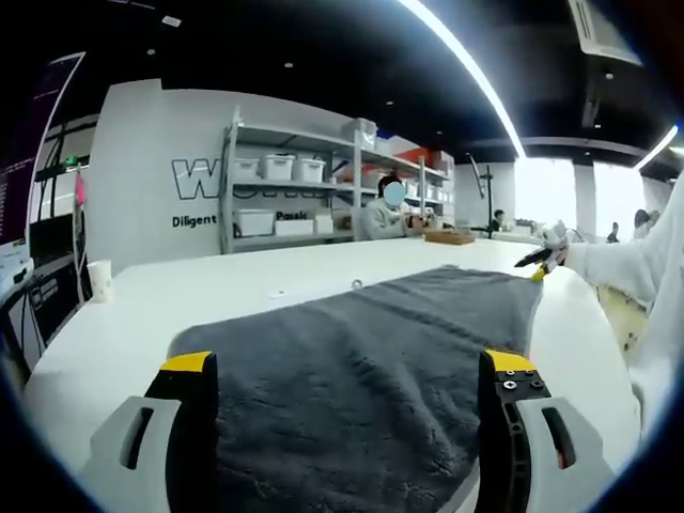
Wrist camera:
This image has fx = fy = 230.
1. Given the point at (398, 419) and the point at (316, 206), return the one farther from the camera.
the point at (316, 206)
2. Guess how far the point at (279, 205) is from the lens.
approx. 8.9 ft
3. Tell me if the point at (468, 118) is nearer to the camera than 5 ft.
nope
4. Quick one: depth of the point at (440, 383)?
approx. 0.6 ft
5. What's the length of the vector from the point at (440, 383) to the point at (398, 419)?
approx. 0.2 ft
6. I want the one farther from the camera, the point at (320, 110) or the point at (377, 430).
the point at (320, 110)
